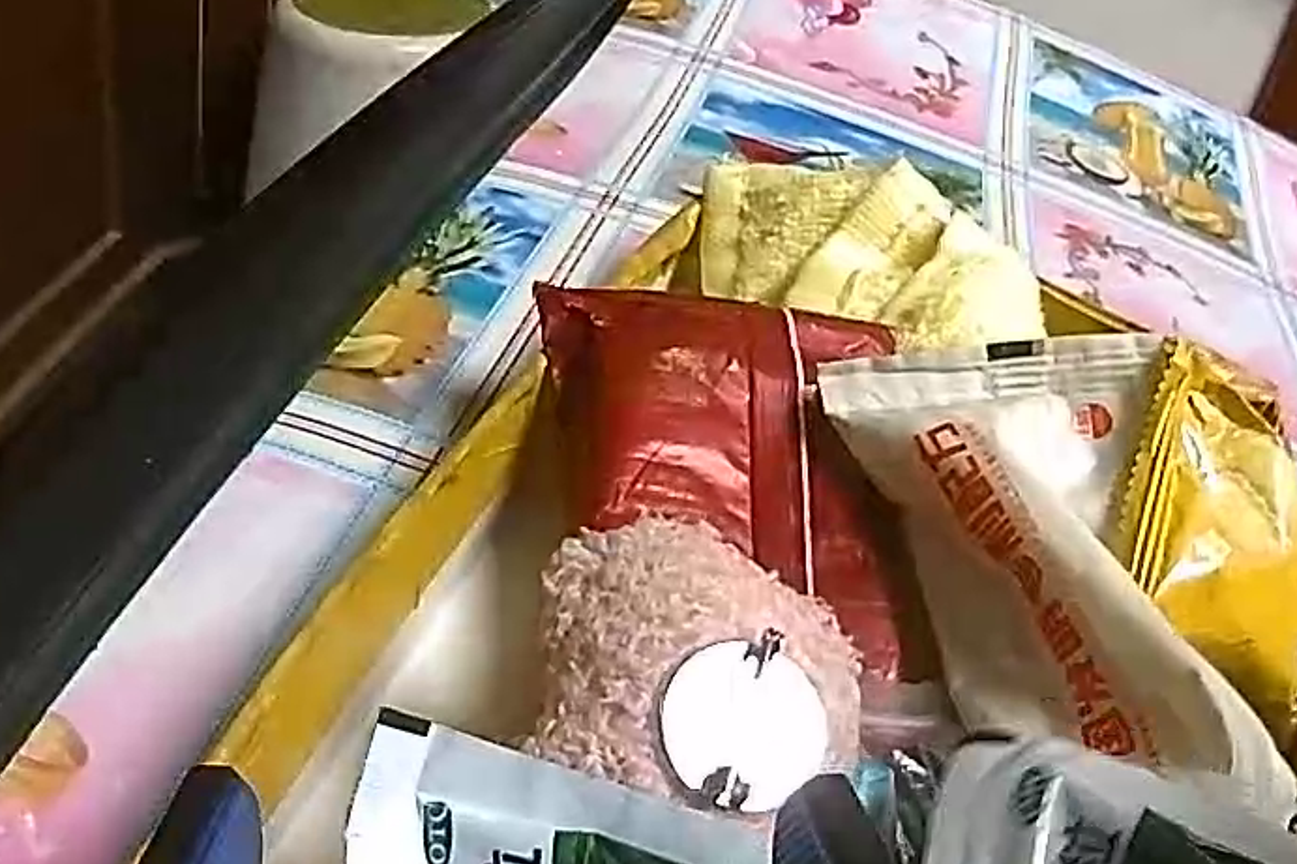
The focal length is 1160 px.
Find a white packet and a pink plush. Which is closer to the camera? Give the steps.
White packet: at (1033, 535), depth ≈ 18.2 cm
Pink plush: at (677, 628), depth ≈ 15.2 cm
Compare the depths: 15.2 < 18.2
Answer: pink plush
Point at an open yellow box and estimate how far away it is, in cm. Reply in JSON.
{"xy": [321, 647], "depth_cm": 18.3}
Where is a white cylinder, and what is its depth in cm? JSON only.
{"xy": [368, 47], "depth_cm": 111.7}
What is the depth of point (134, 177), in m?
1.345
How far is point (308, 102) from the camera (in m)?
1.180
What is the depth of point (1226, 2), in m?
1.308
